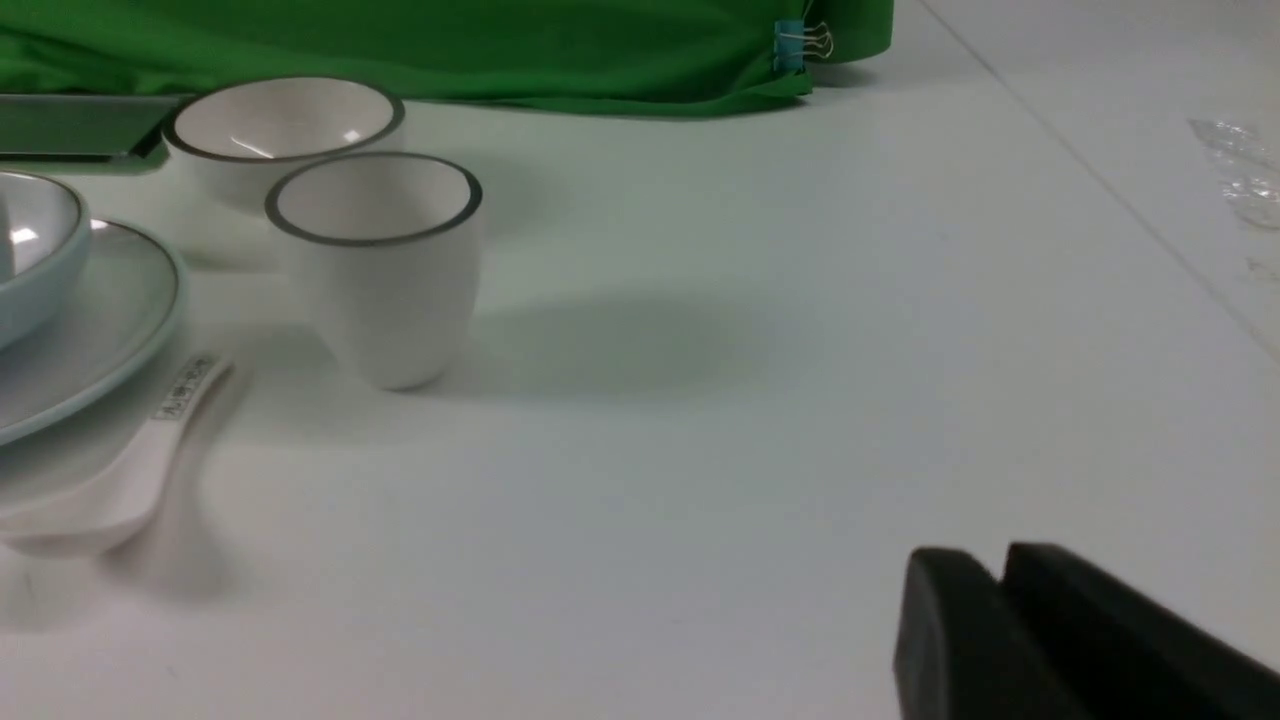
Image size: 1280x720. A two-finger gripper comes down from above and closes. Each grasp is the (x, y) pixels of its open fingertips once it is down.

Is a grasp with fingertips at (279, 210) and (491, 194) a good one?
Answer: No

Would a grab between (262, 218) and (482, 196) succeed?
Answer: No

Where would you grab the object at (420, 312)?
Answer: [[260, 268], [501, 239]]

